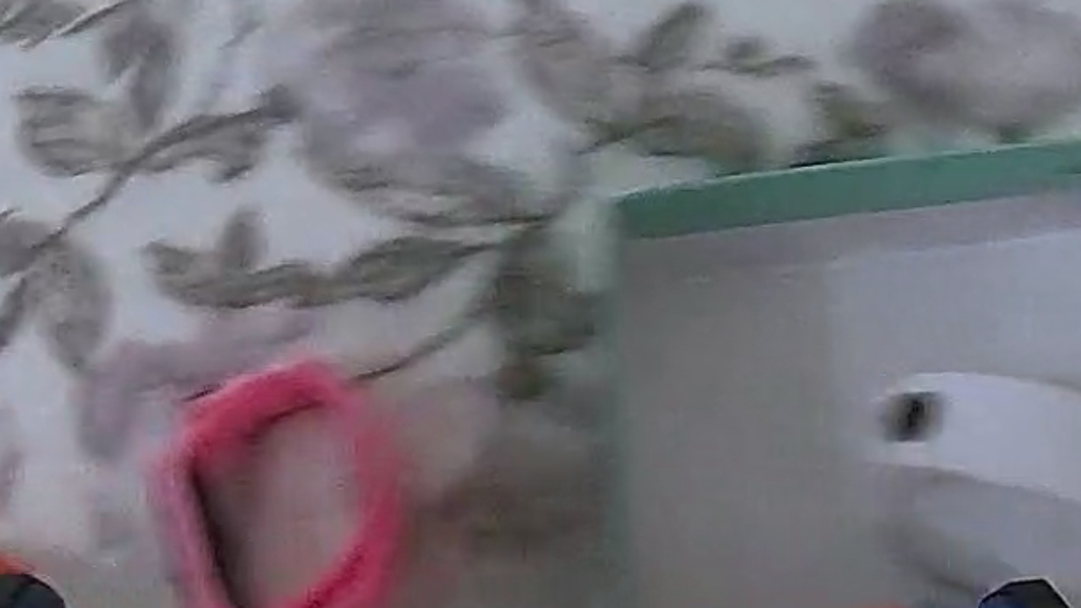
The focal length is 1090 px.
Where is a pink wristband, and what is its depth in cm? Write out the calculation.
Location: (218, 435)
Edge pixels: (173, 559), (402, 472)
Apparent size = √((402 − 173)² + (559 − 472)²) = 245 px
Real size ≈ 4.9 cm
Distance from the camera = focal length × real size / apparent size = 1090 × 4.9 / 245 = 21.8 cm
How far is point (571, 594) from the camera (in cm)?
20.7
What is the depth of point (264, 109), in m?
0.285
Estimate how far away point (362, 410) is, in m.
0.222
